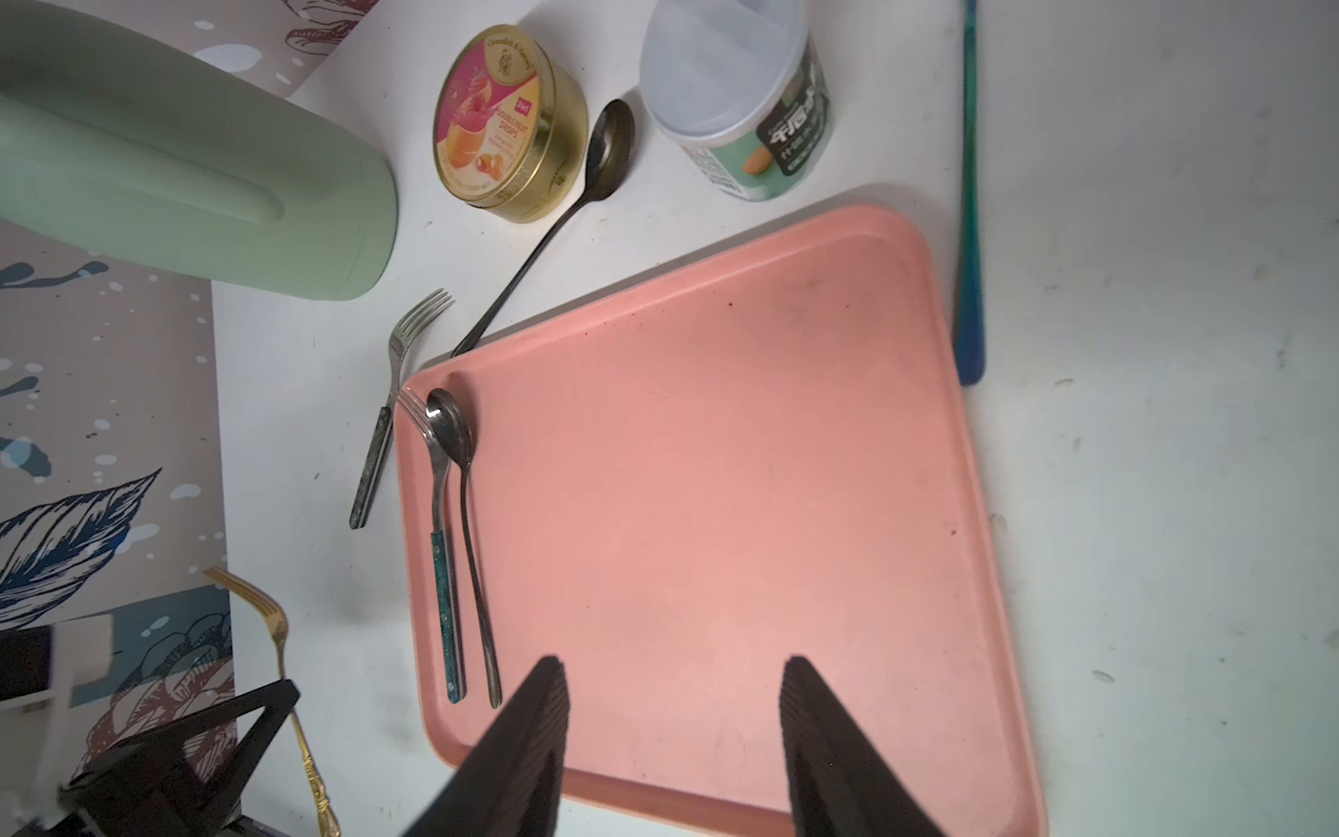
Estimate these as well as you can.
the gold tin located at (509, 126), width I'd estimate 4.1 in.
